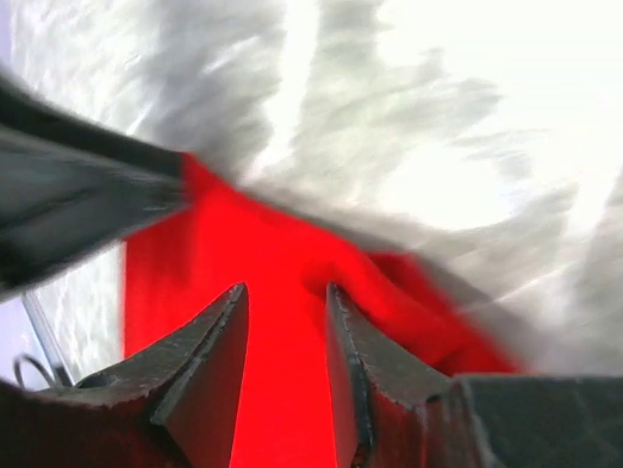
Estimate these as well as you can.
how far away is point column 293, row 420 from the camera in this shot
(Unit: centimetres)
Looks like 18.4 centimetres.

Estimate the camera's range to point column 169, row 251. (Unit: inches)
It's roughly 9.6 inches from the lens.

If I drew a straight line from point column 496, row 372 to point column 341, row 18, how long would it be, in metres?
~0.111 metres

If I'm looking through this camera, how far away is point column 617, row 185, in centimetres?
It's roughly 9.6 centimetres from the lens.

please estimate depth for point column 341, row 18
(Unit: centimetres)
Point column 341, row 18 sits about 14.3 centimetres away.

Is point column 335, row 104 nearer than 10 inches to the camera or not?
yes

